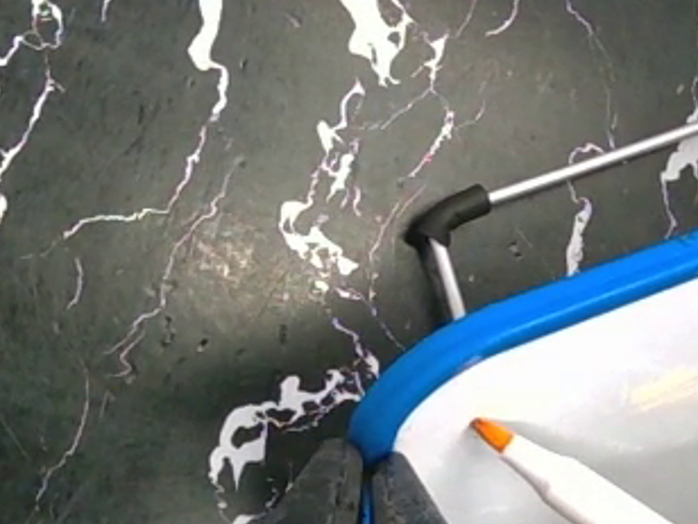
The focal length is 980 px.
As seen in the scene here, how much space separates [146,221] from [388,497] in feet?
0.692

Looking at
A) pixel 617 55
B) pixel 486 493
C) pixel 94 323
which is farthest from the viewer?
pixel 617 55

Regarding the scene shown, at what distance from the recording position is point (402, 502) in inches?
4.39

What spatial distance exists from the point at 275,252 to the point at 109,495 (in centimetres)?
9.2

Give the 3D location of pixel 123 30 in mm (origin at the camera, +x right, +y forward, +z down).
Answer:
(-70, 314, -71)

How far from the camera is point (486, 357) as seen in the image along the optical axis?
0.130 metres

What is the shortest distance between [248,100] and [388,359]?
0.096 m

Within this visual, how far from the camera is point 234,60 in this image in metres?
0.322

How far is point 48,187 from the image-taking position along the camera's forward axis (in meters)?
0.304

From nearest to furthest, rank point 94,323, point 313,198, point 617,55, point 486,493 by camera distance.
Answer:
point 486,493 → point 94,323 → point 313,198 → point 617,55

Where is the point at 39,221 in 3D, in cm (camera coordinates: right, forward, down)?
(-9.4, 30.2, -1.2)

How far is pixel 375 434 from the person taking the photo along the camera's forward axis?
132mm

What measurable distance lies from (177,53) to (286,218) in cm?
6.2

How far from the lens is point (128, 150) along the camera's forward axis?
311 mm

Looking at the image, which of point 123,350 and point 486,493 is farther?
point 123,350

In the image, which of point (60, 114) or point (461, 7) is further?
point (461, 7)

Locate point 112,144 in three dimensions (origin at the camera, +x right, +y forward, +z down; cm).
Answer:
(-7.3, 31.0, -3.6)

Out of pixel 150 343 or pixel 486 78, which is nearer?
pixel 150 343

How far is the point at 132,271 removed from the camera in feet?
1.009

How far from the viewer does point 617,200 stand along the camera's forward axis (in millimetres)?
352

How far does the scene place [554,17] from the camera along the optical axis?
0.352 m

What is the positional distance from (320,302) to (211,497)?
0.072 metres

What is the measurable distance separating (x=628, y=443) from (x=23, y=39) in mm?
224
